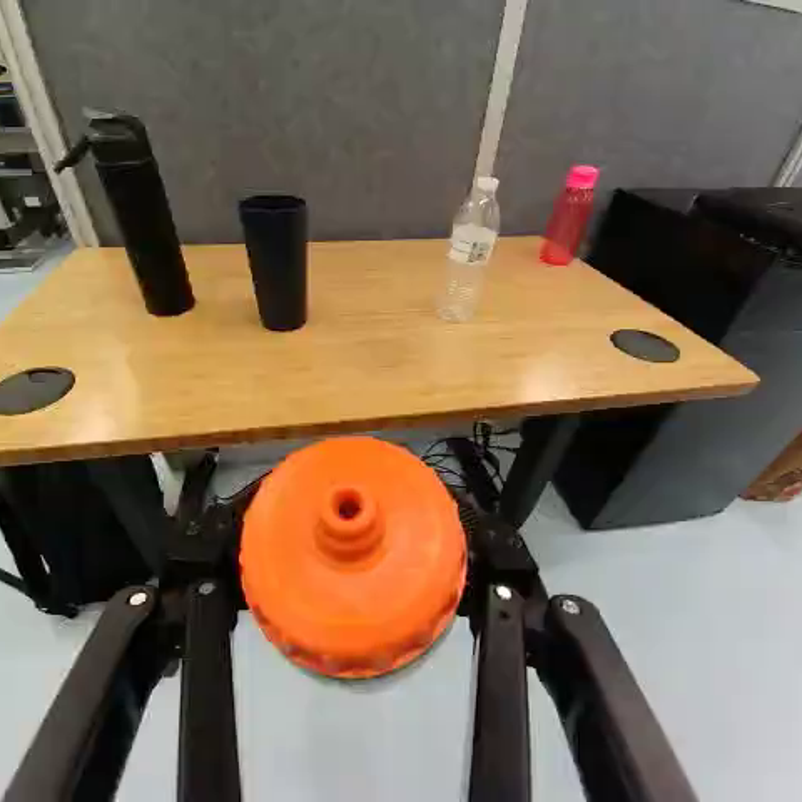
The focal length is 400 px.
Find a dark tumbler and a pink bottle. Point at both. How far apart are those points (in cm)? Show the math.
Dark tumbler: pixel (274, 264), depth: about 52.6 cm
Pink bottle: pixel (570, 214), depth: about 76.3 cm
Difference in the image plane: about 55.9 cm
Depth difference = 76.3 - 52.6 = 23.7 cm
Total distance = sqrt(difference in the image plane^2 + depth difference^2) = sqrt(55.9^2 + 23.7^2) = 60.7 cm
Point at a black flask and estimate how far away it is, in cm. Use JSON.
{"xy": [139, 214], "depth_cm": 52.3}
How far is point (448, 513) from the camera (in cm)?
11.2
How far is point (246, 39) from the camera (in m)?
0.69
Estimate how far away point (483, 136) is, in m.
0.84
